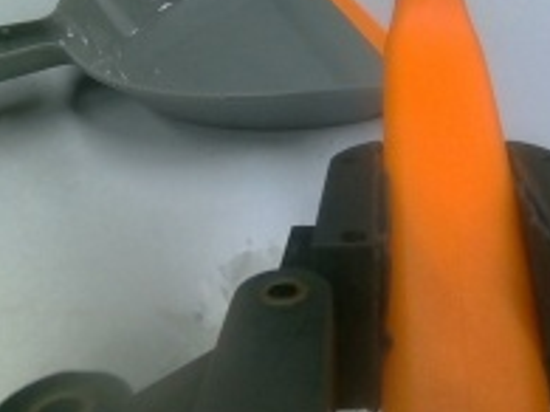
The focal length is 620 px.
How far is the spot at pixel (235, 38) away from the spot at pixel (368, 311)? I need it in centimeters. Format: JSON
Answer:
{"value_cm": 27.3}
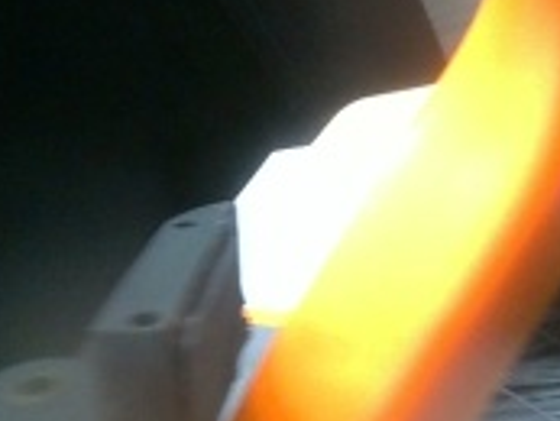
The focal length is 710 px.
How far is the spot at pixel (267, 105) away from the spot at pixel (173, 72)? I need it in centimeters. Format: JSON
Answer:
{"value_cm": 22.9}
